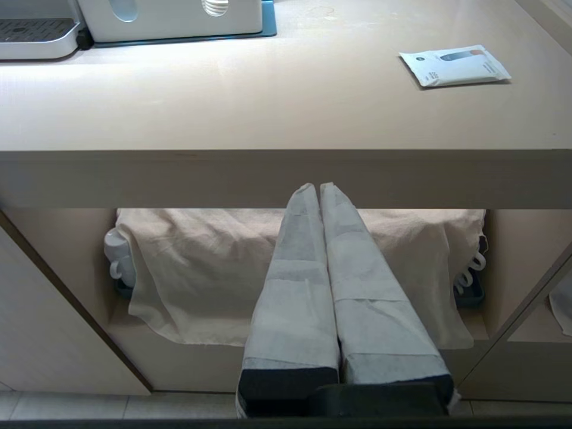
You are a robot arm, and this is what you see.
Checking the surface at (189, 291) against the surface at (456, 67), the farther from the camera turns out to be the surface at (189, 291).
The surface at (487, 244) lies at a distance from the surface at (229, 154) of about 604 millimeters.
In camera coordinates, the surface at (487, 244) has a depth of 791 millimeters.
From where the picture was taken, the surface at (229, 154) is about 443 millimeters away.
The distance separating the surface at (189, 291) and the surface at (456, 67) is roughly 642 millimeters.
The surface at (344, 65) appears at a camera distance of 566 millimeters.
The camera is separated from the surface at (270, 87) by 530 millimeters.
